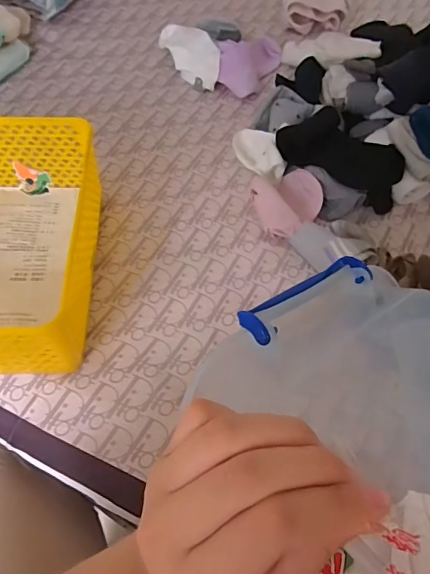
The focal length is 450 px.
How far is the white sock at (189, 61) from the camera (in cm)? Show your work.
Opposite edges: (166, 25), (213, 89)
Actual span ≈ 12.7 cm
Span in the image = √((213 - 166)² + (89 - 25)²) = 79 px
Distance from the camera = focal length · actual span / span in the image = 450 · 12.7 / 79 = 72.3 cm
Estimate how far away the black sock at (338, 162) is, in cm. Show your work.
Opposite edges: (275, 133), (392, 197)
Actual span ≈ 17.3 cm
Span in the image = √((392 - 275)² + (197 - 133)²) = 133 px
Distance from the camera = focal length · actual span / span in the image = 450 · 17.3 / 133 = 58.5 cm
